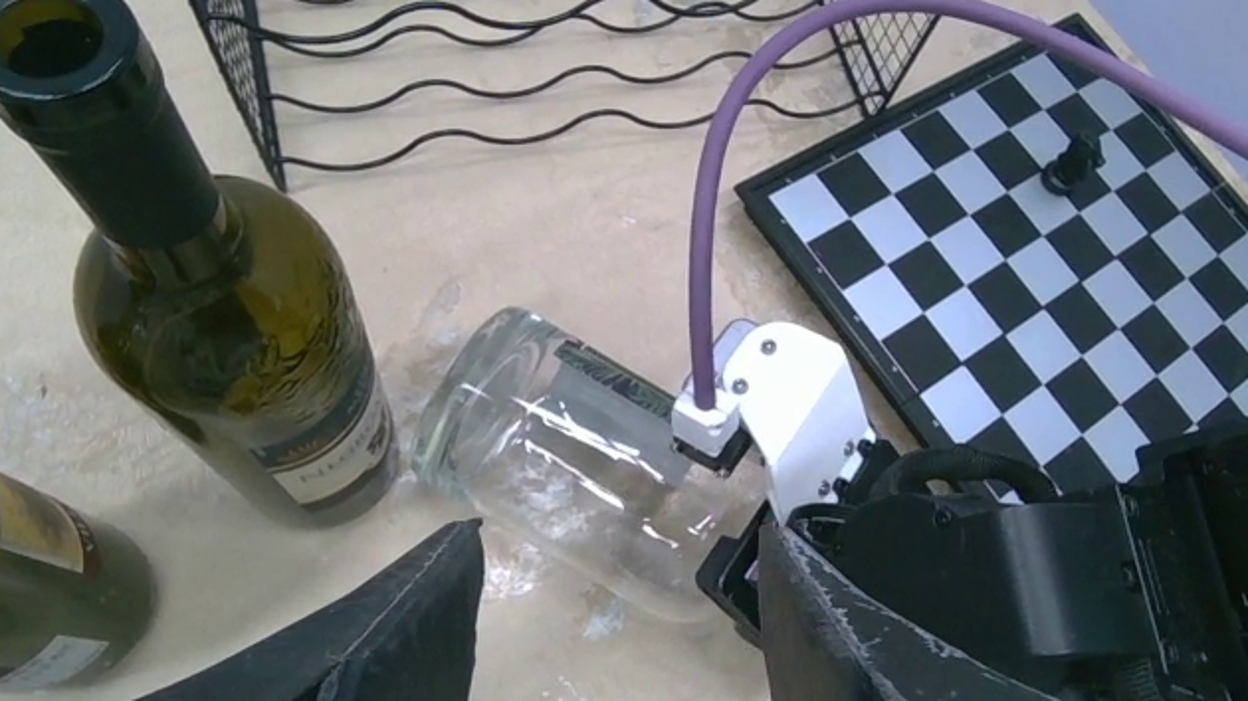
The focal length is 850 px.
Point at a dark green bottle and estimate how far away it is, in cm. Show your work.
Location: (222, 333)
Edge pixels: (82, 330), (252, 181)
Size in the image = sqrt((252 - 82)^2 + (330 - 181)^2) = 226 px
Actual size ≈ 6.2 cm
Depth = focal length * actual size / size in the image = 850 * 6.2 / 226 = 23.3 cm
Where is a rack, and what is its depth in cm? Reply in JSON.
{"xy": [391, 26], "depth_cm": 51.1}
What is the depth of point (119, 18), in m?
0.156
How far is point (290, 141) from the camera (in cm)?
47.5
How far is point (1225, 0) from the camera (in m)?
0.588
